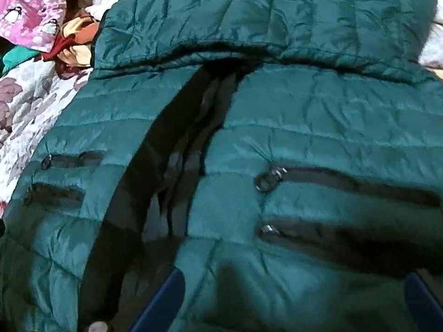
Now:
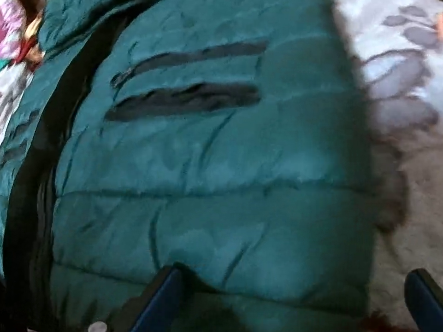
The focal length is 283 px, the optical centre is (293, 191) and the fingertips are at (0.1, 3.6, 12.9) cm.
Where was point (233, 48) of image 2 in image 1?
[414, 193]
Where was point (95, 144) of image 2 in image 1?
[261, 278]
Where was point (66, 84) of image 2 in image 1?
[156, 141]
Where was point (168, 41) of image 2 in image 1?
[324, 147]
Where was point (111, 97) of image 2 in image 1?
[257, 202]
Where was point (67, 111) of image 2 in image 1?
[154, 179]
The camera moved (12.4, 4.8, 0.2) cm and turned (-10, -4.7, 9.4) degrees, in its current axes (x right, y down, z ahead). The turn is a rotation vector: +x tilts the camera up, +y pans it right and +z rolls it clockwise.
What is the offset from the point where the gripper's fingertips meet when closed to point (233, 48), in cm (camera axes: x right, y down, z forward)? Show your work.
Match in image 1: (414, 193)
Lens distortion: too large to triangulate
Depth: about 15.6 cm
Right of the camera: about -3.6 cm
Down from the camera: about -8.8 cm
Offset = (right, down, depth) - fingertips = (-3.6, -8.8, 15.6) - (0.1, 3.6, 12.9) = (-3.7, -12.4, 2.7) cm
Between the fingers? no
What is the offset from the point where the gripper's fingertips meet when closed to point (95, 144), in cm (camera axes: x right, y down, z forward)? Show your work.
Match in image 1: (261, 278)
Lens distortion: too large to triangulate
Depth: about 14.7 cm
Right of the camera: about -12.6 cm
Down from the camera: about -3.0 cm
Offset = (right, down, depth) - fingertips = (-12.6, -3.0, 14.7) - (0.1, 3.6, 12.9) = (-12.7, -6.6, 1.8) cm
Between the fingers? no
